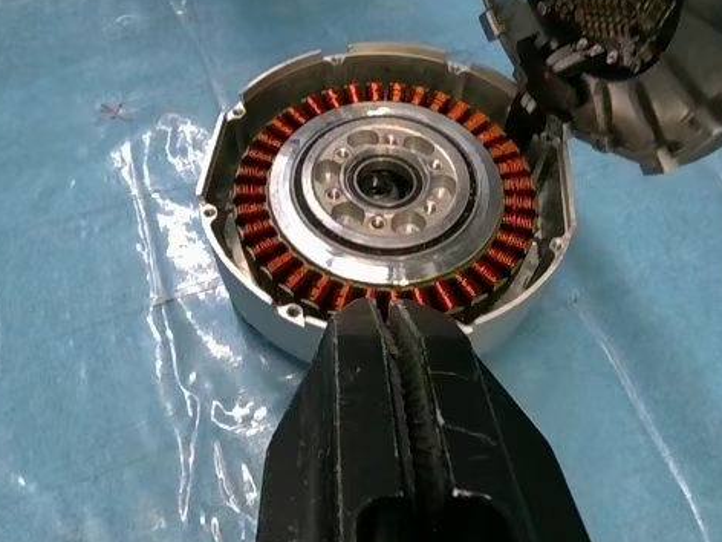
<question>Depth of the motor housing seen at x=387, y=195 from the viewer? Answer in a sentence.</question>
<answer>The motor housing seen at x=387, y=195 is at a depth of 160 millimeters.</answer>
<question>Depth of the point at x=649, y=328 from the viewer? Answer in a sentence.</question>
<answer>The point at x=649, y=328 is at a depth of 171 millimeters.</answer>
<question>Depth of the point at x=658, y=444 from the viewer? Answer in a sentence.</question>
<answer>The point at x=658, y=444 is at a depth of 155 millimeters.</answer>
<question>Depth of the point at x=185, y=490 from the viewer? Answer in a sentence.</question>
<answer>The point at x=185, y=490 is at a depth of 143 millimeters.</answer>
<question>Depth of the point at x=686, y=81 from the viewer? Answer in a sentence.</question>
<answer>The point at x=686, y=81 is at a depth of 117 millimeters.</answer>
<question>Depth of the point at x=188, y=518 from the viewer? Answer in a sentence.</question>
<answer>The point at x=188, y=518 is at a depth of 140 millimeters.</answer>
